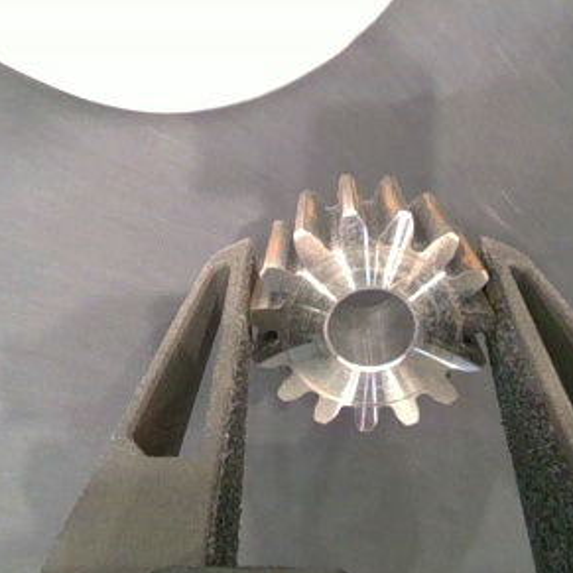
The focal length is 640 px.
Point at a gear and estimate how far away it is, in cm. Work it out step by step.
Pixel: (371, 312)
Endpoints: (257, 288), (490, 318)
Size in pixels = sqrt((490 - 257)^2 + (318 - 288)^2) = 235 px
Physical size ≈ 3.9 cm
Distance from the camera = focal length * physical size / size in pixels = 640 * 3.9 / 235 = 10.6 cm
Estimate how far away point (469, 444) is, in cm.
17.8
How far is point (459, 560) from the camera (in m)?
0.19
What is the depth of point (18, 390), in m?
0.18
